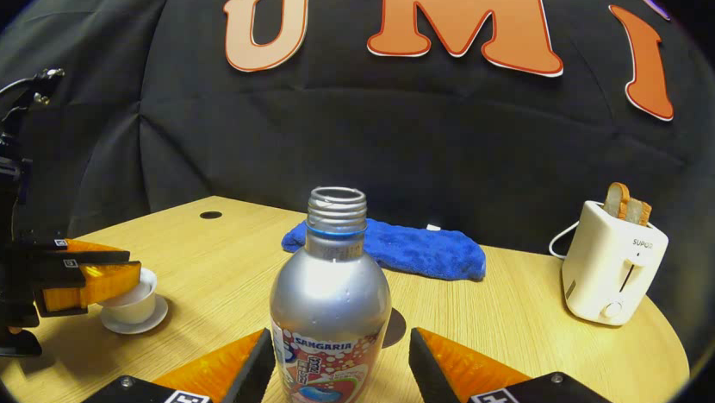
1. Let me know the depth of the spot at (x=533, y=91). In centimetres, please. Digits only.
31.8
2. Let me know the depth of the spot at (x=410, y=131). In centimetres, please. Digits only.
42.1
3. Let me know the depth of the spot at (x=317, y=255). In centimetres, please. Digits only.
10.2
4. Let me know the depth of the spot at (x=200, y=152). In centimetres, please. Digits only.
60.1
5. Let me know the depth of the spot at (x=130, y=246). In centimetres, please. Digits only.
33.4
